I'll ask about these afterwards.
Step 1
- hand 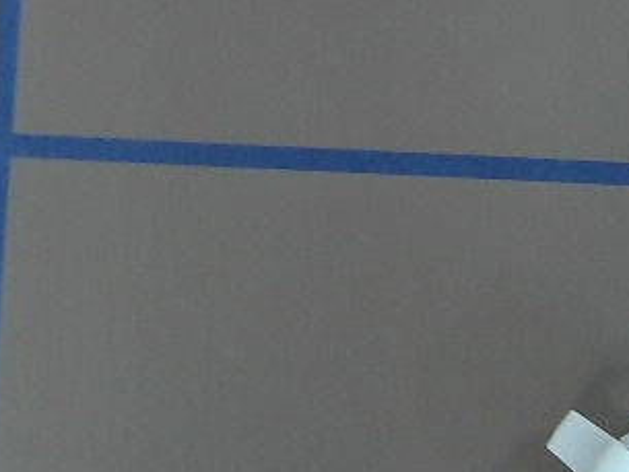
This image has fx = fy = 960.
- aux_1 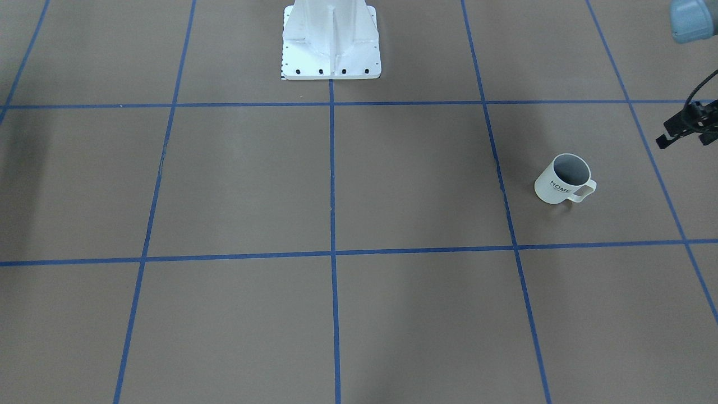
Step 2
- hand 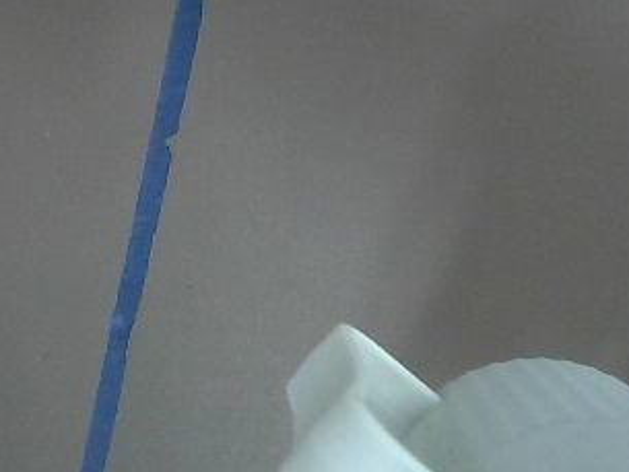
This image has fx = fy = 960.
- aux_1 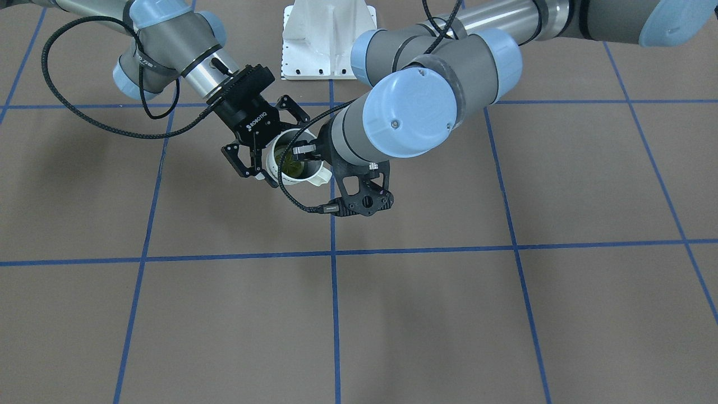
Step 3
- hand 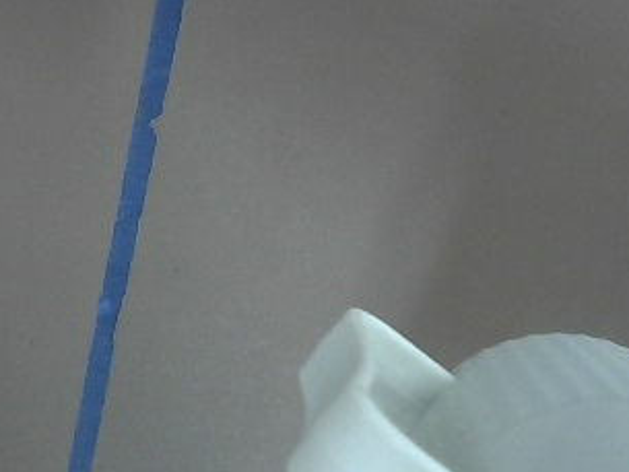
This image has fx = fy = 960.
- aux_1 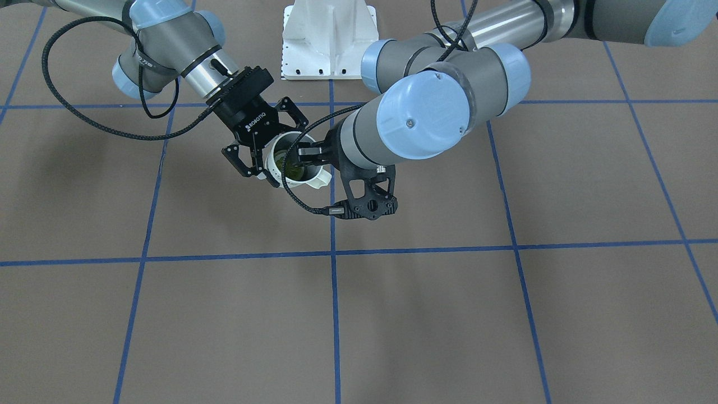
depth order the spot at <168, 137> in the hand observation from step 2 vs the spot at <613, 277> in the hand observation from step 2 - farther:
The spot at <613, 277> in the hand observation from step 2
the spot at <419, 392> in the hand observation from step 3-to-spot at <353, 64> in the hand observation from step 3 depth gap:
156 millimeters
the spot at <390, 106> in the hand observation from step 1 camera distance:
399 millimeters
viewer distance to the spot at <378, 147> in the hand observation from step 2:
379 millimeters
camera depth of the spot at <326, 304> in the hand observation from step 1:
401 millimeters
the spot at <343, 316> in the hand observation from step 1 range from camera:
401 millimeters
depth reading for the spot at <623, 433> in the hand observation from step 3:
173 millimeters
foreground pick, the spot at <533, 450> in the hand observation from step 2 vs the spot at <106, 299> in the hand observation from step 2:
The spot at <533, 450> in the hand observation from step 2
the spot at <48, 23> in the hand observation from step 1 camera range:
395 millimeters
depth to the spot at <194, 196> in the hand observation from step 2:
371 millimeters
